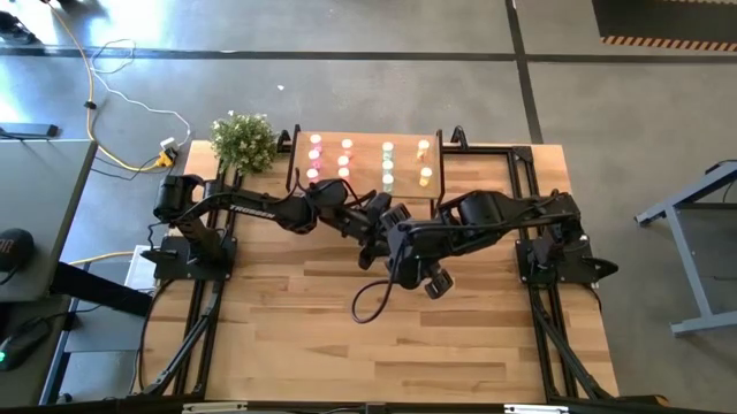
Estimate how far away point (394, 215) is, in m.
0.657
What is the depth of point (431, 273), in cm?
66.8
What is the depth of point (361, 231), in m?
0.753
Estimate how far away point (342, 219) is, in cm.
76.6
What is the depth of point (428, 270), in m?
0.670
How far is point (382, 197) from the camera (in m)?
0.720
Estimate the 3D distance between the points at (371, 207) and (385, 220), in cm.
5.7
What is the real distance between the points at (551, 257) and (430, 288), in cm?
40.0
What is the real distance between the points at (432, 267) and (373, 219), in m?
0.144
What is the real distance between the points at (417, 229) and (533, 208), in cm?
19.7
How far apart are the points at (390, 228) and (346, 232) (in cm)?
15.4
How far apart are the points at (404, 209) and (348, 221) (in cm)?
14.0
